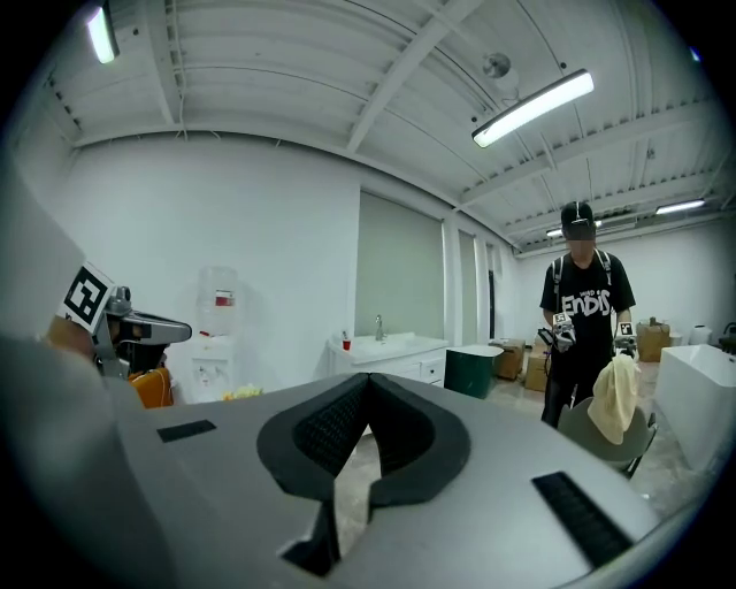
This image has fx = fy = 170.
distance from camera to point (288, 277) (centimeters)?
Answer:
140.2 centimeters
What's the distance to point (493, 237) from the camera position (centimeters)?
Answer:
329.5 centimeters
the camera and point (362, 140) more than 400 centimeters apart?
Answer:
no
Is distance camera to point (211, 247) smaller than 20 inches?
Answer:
no
